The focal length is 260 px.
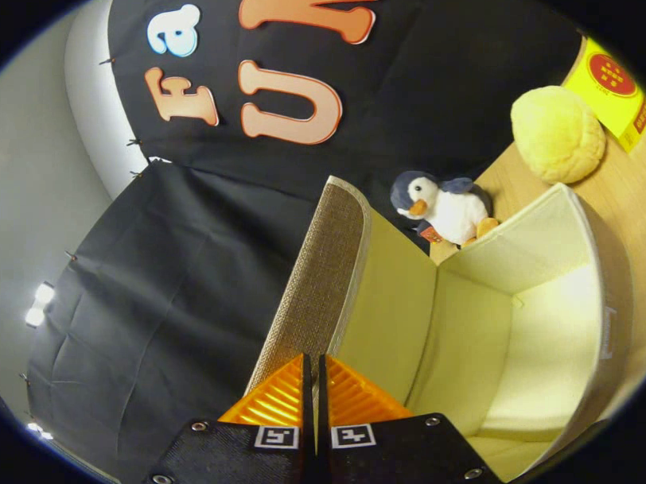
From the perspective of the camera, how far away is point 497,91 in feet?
1.227

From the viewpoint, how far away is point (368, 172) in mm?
795

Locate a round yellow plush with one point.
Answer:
(558,134)

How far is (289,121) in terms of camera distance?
67.6 cm

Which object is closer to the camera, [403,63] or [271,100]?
[403,63]

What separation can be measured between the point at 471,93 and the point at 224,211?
948mm

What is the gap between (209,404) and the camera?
1.906ft

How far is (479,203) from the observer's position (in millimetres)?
410

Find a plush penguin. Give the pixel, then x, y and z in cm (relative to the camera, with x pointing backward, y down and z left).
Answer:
(445, 210), at (-43.1, -6.6, -22.1)

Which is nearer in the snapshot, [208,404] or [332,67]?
[332,67]

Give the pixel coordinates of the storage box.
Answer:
[537, 333]

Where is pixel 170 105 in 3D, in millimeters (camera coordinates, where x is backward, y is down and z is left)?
(-702, -575, 543)

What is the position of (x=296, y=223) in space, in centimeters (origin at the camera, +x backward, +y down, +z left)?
(-95.8, -7.8, 9.8)

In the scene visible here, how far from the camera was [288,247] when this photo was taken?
0.942 meters

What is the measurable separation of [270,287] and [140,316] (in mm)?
482

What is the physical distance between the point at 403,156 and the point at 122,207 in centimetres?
114.7

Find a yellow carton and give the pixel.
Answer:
(616, 90)

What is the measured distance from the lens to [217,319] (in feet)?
2.476

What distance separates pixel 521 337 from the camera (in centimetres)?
24.9

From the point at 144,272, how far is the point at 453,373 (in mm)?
974

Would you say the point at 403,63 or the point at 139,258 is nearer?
the point at 403,63
